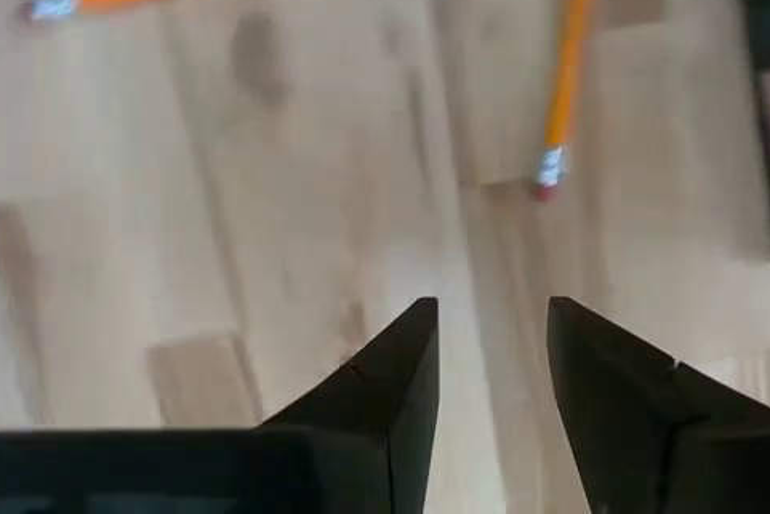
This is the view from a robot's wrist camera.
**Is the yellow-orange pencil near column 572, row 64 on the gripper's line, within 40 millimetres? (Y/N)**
N

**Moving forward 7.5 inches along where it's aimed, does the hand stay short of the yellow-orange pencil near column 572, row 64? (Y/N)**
N

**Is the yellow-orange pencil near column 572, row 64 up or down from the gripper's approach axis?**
up

